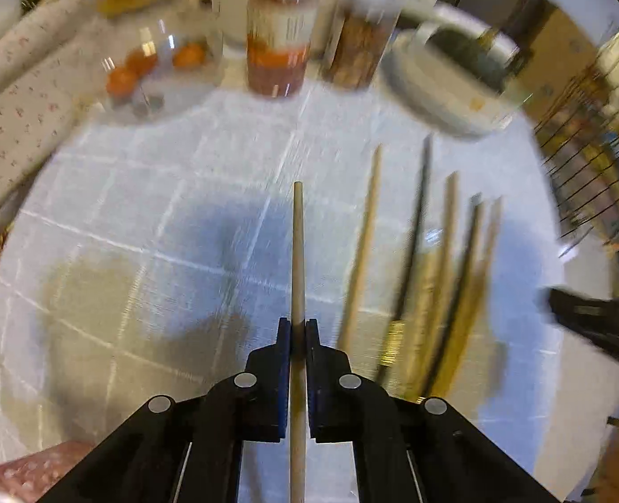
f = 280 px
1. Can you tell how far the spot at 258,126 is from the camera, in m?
0.220 meters
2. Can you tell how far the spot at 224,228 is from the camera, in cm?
18.5 centimeters
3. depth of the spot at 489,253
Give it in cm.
22.1 centimeters
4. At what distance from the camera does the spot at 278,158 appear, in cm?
21.1 centimeters
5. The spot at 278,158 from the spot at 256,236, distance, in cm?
7.0 centimeters
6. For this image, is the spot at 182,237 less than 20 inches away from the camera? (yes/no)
yes
